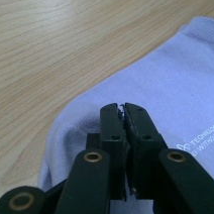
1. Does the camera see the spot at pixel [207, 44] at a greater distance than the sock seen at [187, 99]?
Yep
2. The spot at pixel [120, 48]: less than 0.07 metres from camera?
Nope
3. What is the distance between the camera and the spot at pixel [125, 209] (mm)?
85 millimetres.
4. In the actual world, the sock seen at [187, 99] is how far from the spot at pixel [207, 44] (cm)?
Straight line: 6.3 centimetres.
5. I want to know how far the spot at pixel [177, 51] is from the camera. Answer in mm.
Roughly 160 millimetres from the viewpoint.
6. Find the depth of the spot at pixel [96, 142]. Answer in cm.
Its depth is about 8.7 centimetres.
